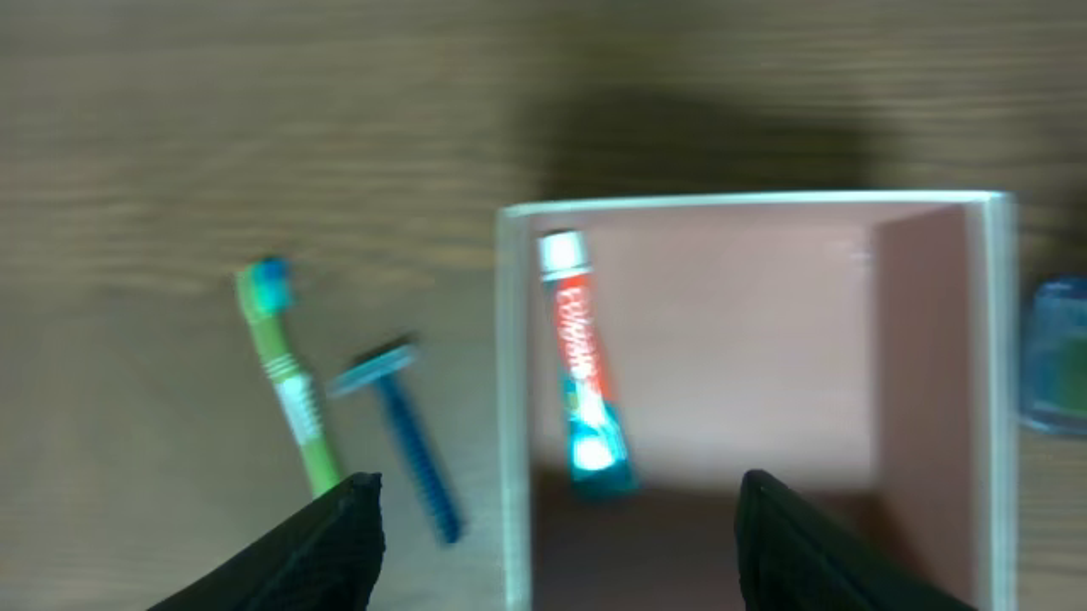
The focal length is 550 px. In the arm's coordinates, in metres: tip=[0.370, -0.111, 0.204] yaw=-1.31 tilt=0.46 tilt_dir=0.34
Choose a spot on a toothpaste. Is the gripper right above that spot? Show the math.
Toothpaste: at (602, 472)
Going straight down, the gripper lands at: (559, 369)
Offset right in the image: about 0.025 m
Offset up in the image: about -0.058 m
Image right, in the arm's axes = (cos(yaw), sin(yaw)) = (cos(-1.31), sin(-1.31)) = (0.258, -0.966)
Image up, in the arm's axes = (-sin(yaw), cos(yaw)) = (0.966, 0.258)
Move = offset right * image right + offset up * image up = 0.025 * (0.258, -0.966) + (-0.058) * (0.966, 0.258) = (-0.050, -0.039) m
New position = tip + move = (0.370, -0.111) + (-0.050, -0.039) = (0.320, -0.150) m
Distance to move = sqrt((-0.050)^2 + (-0.039)^2) = 0.063 m
Lined up (within 0.02 m)? 0.063 >= 0.02, so no
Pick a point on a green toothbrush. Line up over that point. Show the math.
Green toothbrush: at (262, 279)
Going straight down, the gripper lands at: (559, 369)
Offset right in the image: about -0.172 m
Offset up in the image: about 0.050 m
Image right, in the arm's axes = (cos(yaw), sin(yaw)) = (cos(-1.31), sin(-1.31)) = (0.258, -0.966)
Image up, in the arm's axes = (-sin(yaw), cos(yaw)) = (0.966, 0.258)
Move = offset right * image right + offset up * image up = -0.172 * (0.258, -0.966) + 0.050 * (0.966, 0.258) = (0.004, 0.179) m
New position = tip + move = (0.370, -0.111) + (0.004, 0.179) = (0.374, 0.068) m
Distance to move = sqrt(0.004^2 + 0.179^2) = 0.179 m
Lined up already (within 0.02 m)? 0.179 >= 0.02, so no
